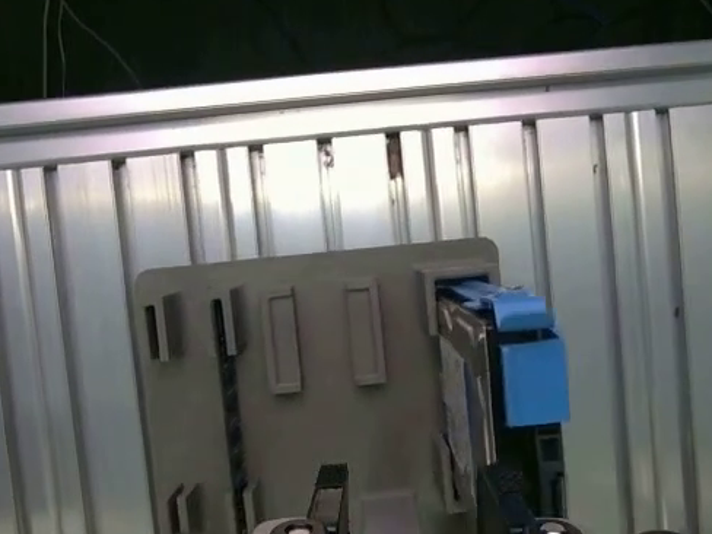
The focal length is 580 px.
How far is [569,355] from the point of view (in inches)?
13.29

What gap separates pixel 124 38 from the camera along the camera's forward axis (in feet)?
3.834

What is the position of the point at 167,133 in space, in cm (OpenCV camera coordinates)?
(-10.9, -7.7, 33.9)

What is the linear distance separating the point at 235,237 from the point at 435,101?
0.463ft

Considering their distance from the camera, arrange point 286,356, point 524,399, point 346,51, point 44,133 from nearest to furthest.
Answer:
point 524,399 → point 286,356 → point 44,133 → point 346,51

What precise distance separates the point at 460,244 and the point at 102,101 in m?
0.221

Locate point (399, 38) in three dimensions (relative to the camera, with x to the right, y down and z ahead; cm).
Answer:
(8.7, -45.6, 115.1)

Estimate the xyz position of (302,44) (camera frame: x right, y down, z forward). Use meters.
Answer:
(-0.105, -0.443, 1.156)

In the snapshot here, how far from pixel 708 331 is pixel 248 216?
0.920 feet

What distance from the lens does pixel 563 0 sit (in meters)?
1.140

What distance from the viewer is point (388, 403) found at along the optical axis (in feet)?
1.082

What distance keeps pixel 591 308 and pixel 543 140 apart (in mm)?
103

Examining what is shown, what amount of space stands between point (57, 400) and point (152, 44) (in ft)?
3.289

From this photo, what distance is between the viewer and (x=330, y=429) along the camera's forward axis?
1.090 feet

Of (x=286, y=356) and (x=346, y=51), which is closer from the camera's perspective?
(x=286, y=356)

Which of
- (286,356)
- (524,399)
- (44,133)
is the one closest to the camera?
(524,399)

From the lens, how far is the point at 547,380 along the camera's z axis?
0.585 feet

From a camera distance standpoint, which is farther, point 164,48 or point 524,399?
point 164,48

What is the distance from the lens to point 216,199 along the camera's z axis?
339mm

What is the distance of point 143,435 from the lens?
0.343 metres

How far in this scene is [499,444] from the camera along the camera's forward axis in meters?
0.183

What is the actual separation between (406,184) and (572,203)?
0.098 m

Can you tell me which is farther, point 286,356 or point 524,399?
point 286,356
